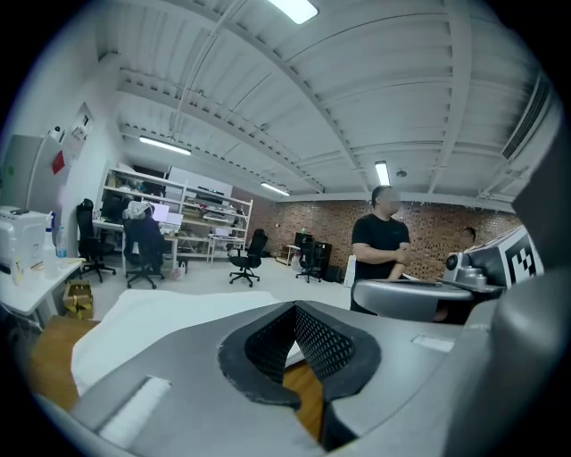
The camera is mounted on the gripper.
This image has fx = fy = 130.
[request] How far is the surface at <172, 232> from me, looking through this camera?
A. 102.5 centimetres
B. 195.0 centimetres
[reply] B. 195.0 centimetres
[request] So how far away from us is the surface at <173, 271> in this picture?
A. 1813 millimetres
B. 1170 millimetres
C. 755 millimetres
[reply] A. 1813 millimetres
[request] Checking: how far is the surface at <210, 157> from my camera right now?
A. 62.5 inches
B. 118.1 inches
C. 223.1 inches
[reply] B. 118.1 inches
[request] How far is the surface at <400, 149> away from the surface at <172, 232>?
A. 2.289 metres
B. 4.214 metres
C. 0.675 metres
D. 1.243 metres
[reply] B. 4.214 metres
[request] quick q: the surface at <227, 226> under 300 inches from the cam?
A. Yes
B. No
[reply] A. Yes
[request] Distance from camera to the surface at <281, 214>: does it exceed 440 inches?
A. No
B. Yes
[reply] A. No
